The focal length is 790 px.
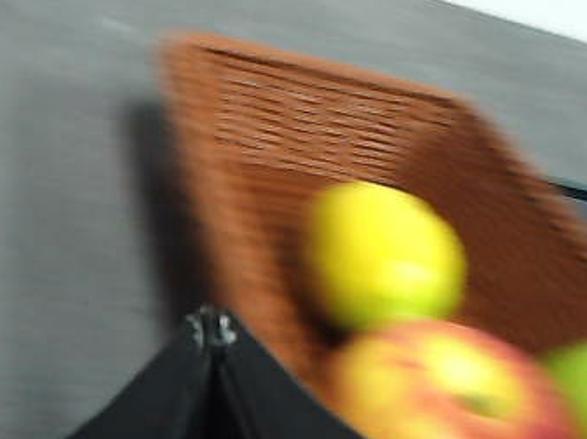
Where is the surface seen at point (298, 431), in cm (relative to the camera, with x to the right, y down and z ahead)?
(0.0, 2.4, 9.2)

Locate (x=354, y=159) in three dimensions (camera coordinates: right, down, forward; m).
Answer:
(0.034, -0.034, 0.445)

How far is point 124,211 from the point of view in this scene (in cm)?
35.2

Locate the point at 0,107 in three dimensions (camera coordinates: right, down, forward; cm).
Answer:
(-14.3, -5.5, 37.4)

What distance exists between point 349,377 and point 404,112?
253 mm

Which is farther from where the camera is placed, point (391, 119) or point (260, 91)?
point (391, 119)

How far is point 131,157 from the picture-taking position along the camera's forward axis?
1.269ft

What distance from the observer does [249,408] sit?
0.097 m

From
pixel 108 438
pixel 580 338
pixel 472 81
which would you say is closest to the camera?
pixel 108 438

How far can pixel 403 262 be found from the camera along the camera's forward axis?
0.298 meters

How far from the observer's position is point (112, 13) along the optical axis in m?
0.516

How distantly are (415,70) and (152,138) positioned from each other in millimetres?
316

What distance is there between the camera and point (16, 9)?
18.20 inches

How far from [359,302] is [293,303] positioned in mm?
48

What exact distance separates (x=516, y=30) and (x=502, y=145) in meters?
0.521

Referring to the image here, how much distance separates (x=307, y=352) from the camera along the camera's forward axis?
1.035ft

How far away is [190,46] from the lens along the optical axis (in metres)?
0.374

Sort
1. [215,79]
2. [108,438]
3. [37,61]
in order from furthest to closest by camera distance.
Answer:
1. [37,61]
2. [215,79]
3. [108,438]

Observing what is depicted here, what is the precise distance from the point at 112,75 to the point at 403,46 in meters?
0.330

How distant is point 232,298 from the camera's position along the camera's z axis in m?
0.238

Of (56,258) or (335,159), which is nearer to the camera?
(56,258)

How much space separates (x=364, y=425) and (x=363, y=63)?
454 millimetres

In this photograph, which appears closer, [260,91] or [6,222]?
[6,222]
